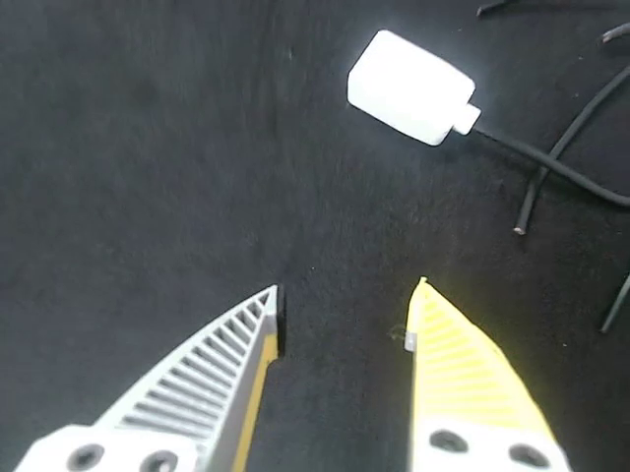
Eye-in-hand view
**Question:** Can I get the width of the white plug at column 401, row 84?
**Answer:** Around 33 mm.

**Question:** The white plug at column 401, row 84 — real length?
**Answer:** Around 56 mm.

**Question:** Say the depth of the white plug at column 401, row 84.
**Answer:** Around 188 mm.

